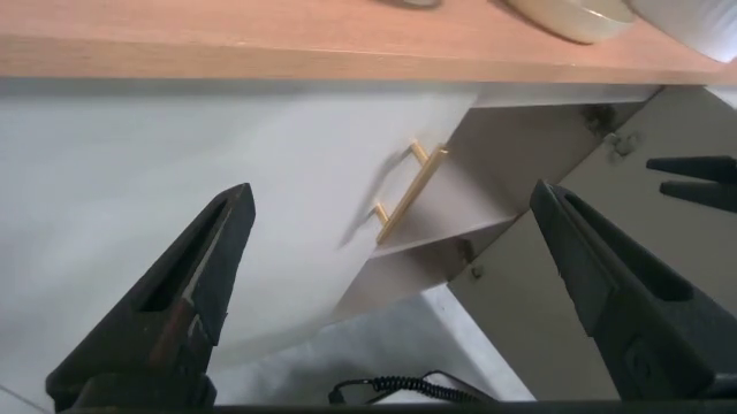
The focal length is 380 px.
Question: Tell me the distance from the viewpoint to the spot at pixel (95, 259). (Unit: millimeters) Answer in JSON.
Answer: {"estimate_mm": 243}

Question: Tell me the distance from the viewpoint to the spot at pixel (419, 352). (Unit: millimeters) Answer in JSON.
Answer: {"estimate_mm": 925}

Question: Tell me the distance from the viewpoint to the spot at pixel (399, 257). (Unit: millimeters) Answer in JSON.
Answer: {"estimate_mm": 912}

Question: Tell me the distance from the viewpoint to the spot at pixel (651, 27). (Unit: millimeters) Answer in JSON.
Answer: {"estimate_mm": 486}

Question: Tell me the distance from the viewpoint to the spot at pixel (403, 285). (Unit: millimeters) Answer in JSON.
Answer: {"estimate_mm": 883}

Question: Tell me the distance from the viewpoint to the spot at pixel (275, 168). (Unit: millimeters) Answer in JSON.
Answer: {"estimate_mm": 248}

